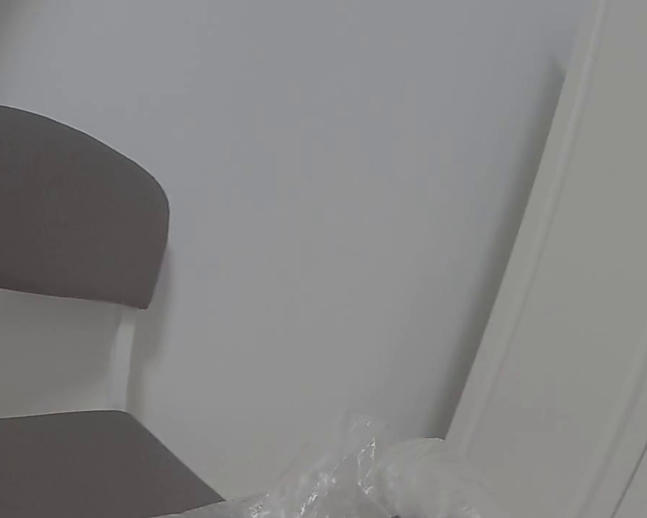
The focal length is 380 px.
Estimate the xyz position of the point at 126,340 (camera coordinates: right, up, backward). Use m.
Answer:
(-0.309, -0.115, -0.562)

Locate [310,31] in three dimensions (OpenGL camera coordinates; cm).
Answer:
(-4.2, 43.1, -68.7)

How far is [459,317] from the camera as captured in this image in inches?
39.15

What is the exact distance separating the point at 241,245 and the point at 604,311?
66.5 cm

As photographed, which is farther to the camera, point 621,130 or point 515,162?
point 515,162

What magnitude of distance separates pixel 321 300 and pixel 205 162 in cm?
34.8

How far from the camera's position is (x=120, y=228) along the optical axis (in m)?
0.515

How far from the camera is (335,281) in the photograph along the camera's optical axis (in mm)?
802

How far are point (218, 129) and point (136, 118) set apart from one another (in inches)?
5.34

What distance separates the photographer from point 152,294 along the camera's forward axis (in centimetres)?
56.7

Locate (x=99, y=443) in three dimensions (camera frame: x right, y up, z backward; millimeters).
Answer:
(-302, -221, -432)

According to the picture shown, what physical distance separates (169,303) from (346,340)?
38.2 centimetres

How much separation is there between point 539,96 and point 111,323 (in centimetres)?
122.6

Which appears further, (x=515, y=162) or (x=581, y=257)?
(x=515, y=162)

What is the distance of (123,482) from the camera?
1.221 feet

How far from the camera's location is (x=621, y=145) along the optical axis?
0.586 meters

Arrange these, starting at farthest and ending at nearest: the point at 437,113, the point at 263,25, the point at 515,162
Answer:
the point at 515,162
the point at 437,113
the point at 263,25

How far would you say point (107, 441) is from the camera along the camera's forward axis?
44.3cm

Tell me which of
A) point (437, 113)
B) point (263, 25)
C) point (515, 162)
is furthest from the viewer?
point (515, 162)

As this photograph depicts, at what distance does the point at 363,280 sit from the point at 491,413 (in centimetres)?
39.9

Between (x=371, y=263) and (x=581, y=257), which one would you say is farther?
(x=371, y=263)

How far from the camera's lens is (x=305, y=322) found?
78.6 centimetres

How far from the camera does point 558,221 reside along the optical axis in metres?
0.669
